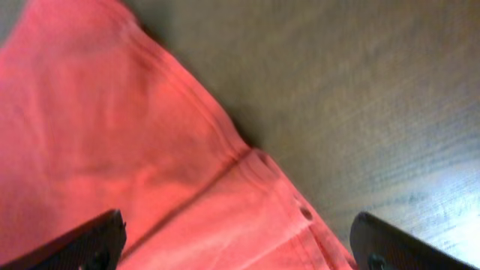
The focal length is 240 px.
Operator question: is the fabric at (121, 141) to the gripper's left in this view? (yes/no) Yes.
What's the forward offset of the fabric from the fingertips along the tool axis? Tell me briefly. Around 11.1 cm to go.
